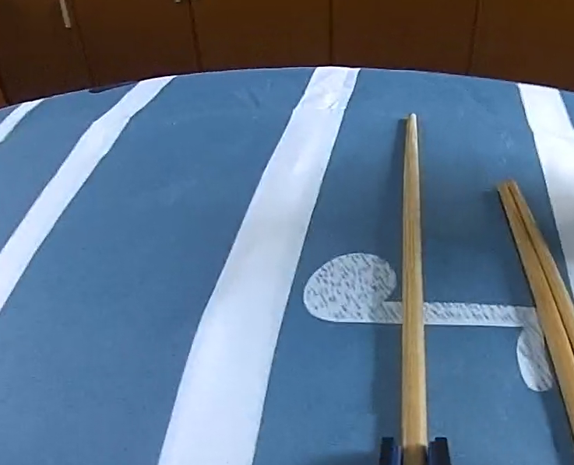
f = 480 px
The long wooden chopstick at 412,298 and the blue striped tablecloth at 104,375 sit about one hundred nine millimetres from each other.
In this image, the depth of the long wooden chopstick at 412,298 is roughly one hundred fifty-three millimetres.
The blue striped tablecloth at 104,375 appears at a camera distance of one hundred fifty-three millimetres.
A straight line from the spot at 80,171 to the spot at 276,356 would be one hundred seventy-seven millimetres long.
The spot at 80,171 lies at roughly two hundred fifty-eight millimetres from the camera.
Judging by eye, the spot at 478,458 is one hundred fourteen millimetres from the camera.
Of the spot at 276,356 and the spot at 77,35, the camera is closer to the spot at 276,356.
The segment joining the spot at 470,90 and the spot at 77,35 has a length of one thousand four hundred eight millimetres.
